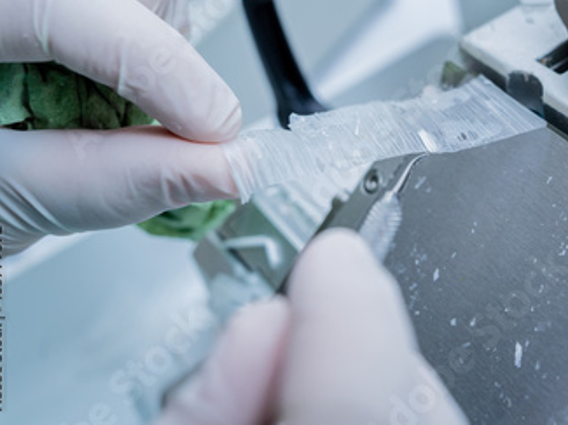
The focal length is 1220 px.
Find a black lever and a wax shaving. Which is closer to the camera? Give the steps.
Black lever: at (278, 55), depth ≈ 38.4 cm
Wax shaving: at (374, 133), depth ≈ 31.7 cm
Compare the depths: 31.7 < 38.4
Answer: wax shaving
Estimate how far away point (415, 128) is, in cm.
31.7
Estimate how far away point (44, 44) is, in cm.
31.0
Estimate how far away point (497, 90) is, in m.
0.316
